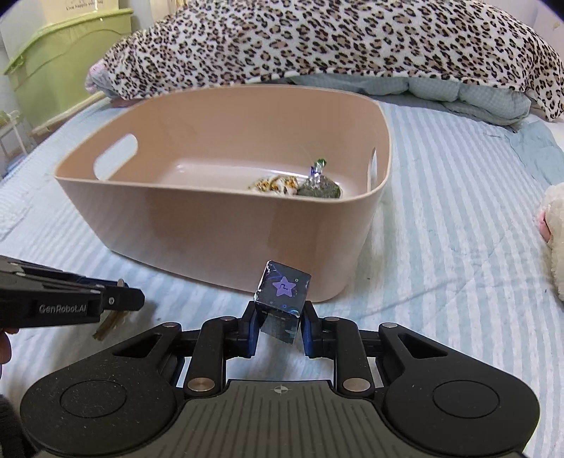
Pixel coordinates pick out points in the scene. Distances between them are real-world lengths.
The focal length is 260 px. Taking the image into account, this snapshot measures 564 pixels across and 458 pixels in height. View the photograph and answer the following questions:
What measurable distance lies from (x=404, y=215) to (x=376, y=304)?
0.395ft

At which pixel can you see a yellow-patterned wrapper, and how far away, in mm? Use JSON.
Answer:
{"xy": [275, 184], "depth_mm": 261}

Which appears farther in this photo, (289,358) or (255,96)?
(255,96)

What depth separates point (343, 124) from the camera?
0.26 meters

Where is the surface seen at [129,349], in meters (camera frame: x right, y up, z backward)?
(-0.050, -0.034, -0.073)

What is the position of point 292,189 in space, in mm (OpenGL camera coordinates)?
(12, 59, -262)

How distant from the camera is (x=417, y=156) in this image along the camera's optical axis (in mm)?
349

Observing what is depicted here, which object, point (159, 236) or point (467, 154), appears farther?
point (467, 154)

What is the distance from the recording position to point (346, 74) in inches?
19.69

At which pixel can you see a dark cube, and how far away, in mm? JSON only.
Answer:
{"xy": [282, 299], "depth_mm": 106}

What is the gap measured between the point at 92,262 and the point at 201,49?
0.61 m

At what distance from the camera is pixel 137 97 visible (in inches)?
24.98

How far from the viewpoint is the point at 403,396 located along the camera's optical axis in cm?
5.0

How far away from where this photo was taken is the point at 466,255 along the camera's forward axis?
0.22m

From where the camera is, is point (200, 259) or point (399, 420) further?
point (200, 259)

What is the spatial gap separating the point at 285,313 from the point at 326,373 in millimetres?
90

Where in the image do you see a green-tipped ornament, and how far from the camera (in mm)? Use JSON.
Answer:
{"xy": [319, 189], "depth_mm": 265}

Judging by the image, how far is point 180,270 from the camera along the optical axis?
21.4 centimetres

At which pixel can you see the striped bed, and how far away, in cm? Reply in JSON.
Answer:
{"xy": [441, 247], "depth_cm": 22.8}

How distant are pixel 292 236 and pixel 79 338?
0.22 meters

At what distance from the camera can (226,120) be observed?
0.30 meters
